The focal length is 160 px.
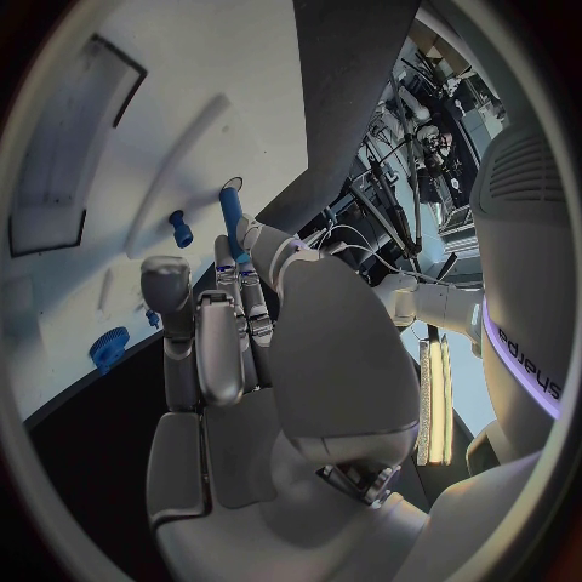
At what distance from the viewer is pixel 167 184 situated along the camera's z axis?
0.243 feet

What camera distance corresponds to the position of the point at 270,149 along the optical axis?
125mm

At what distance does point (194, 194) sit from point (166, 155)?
0.036m

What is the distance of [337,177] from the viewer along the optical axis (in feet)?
1.133

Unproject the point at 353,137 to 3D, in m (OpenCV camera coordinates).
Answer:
(0.108, -0.197, 0.206)

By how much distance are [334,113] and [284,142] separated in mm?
67

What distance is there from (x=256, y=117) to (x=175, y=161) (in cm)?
5.8

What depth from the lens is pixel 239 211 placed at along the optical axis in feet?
0.385

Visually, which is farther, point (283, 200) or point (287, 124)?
point (283, 200)

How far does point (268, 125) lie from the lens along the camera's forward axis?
99 millimetres

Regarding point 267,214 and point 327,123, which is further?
point 267,214

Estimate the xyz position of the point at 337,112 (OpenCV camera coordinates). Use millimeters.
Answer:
(56, -155, 132)

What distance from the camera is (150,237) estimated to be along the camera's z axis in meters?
0.094

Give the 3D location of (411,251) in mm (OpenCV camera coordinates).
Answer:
(512, -127, 545)

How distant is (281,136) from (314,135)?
0.054 m

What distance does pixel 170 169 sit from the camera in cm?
6.9

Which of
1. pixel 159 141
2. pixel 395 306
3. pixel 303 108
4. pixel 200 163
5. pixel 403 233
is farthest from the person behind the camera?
pixel 403 233

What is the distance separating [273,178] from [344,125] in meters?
0.114

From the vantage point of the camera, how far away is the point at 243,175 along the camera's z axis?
4.90 inches

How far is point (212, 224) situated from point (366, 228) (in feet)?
4.667

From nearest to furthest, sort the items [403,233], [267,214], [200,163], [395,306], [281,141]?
[200,163] → [281,141] → [267,214] → [395,306] → [403,233]

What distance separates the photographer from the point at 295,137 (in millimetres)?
131
